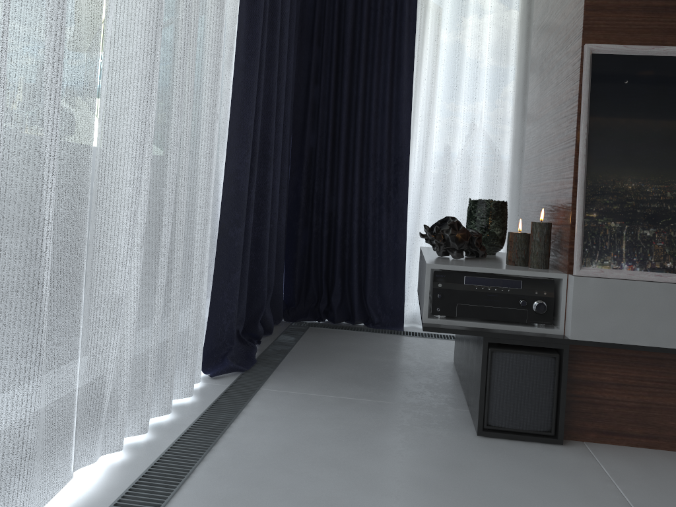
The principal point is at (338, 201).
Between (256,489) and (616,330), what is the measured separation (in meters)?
1.11

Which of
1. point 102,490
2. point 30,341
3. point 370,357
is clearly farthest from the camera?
point 370,357

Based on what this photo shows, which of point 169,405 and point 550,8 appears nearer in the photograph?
point 169,405

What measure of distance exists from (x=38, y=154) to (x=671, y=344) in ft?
5.62

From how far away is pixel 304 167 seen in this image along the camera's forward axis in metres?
3.28

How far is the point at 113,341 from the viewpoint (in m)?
1.38

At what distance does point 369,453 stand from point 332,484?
216 millimetres

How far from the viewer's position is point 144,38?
4.63 feet

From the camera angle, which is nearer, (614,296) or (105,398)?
(105,398)

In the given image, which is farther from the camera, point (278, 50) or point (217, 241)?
point (278, 50)

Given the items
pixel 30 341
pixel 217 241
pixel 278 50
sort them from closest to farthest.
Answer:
pixel 30 341, pixel 217 241, pixel 278 50

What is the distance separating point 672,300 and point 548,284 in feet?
1.12

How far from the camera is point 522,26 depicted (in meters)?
3.29

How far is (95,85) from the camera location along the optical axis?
1.26m

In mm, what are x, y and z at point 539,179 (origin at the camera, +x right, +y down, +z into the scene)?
(776, -86, 2251)

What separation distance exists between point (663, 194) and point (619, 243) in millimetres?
194

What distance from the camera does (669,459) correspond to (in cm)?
168

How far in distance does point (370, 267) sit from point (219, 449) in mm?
1795

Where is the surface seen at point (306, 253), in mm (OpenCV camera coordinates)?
(-181, 298, 3365)

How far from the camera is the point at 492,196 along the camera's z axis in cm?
325

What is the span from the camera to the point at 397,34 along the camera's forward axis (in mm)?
3304

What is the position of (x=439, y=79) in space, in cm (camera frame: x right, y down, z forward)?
(59, -70, 336)

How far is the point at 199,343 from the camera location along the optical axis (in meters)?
2.05
